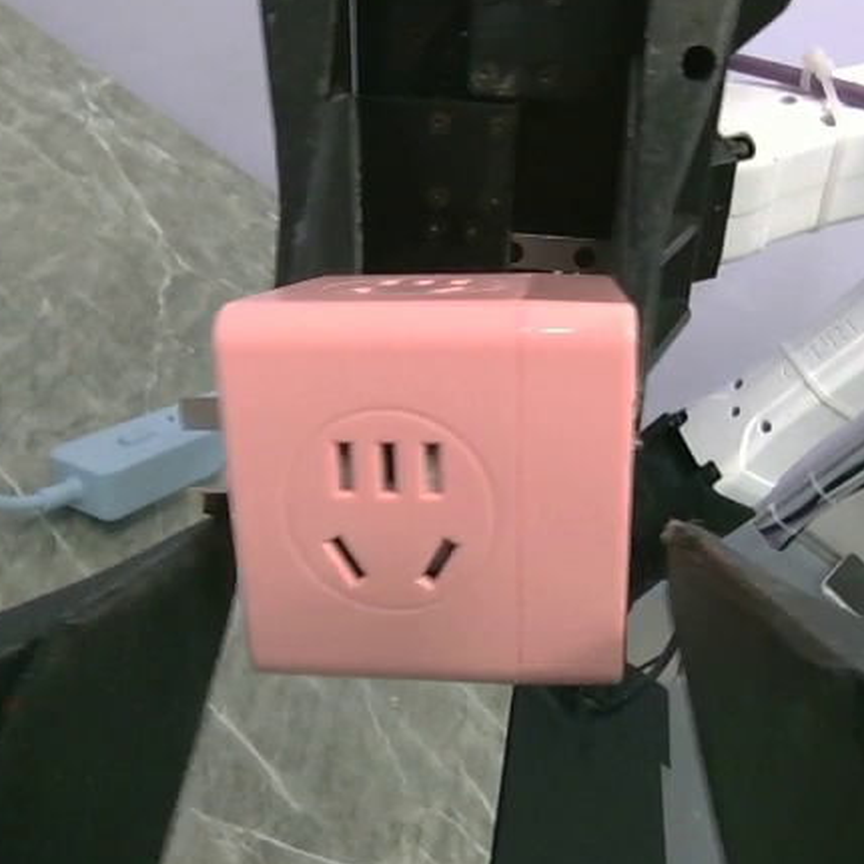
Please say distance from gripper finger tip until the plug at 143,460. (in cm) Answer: 27.4
